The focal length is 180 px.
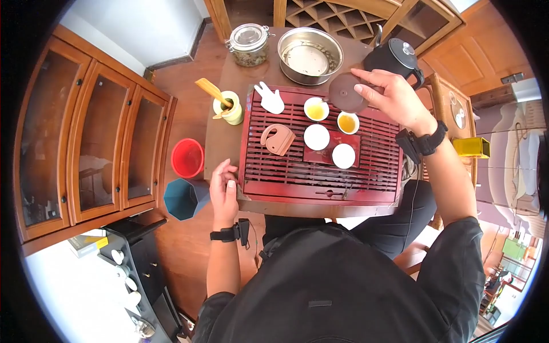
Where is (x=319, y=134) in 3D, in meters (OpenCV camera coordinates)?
(0.075, -0.084, 0.349)

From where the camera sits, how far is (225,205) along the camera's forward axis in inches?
14.43

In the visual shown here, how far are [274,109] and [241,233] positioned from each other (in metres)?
0.311

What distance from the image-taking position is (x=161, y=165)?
1.021 meters

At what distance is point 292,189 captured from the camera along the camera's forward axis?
402 mm

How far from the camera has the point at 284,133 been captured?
387 millimetres

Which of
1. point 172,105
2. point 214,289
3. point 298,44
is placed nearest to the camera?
point 214,289

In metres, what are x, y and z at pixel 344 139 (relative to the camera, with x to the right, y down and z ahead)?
(0.146, -0.084, 0.396)

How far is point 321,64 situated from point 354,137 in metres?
0.227

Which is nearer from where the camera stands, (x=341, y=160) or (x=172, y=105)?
(x=341, y=160)

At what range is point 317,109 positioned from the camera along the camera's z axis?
0.369 metres

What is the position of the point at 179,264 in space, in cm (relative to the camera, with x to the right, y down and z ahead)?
(-81.6, 71.0, 108.8)

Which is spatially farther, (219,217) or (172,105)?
(172,105)

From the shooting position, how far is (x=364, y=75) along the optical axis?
0.793ft

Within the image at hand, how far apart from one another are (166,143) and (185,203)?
468mm

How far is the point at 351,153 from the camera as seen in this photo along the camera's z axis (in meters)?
0.358

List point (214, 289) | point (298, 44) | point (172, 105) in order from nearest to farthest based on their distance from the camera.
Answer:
point (214, 289) → point (298, 44) → point (172, 105)

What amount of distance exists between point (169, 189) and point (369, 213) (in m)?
0.923

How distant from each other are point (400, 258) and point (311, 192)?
1.507m

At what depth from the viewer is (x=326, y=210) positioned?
1.489 feet

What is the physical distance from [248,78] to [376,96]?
354 mm

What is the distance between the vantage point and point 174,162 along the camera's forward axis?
2.932 ft

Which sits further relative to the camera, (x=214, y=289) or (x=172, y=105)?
(x=172, y=105)
